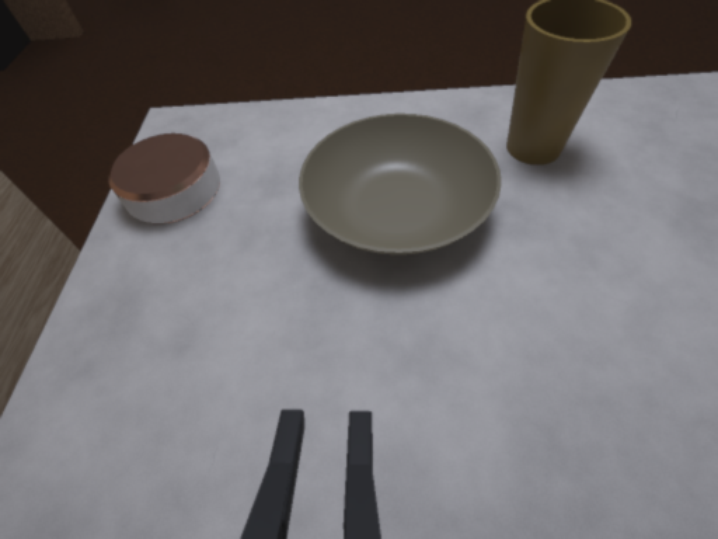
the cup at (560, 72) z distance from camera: 11.5 inches
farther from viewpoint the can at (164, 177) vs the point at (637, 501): the can at (164, 177)
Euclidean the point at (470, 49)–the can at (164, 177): 85.9 inches
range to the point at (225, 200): 14.4 inches
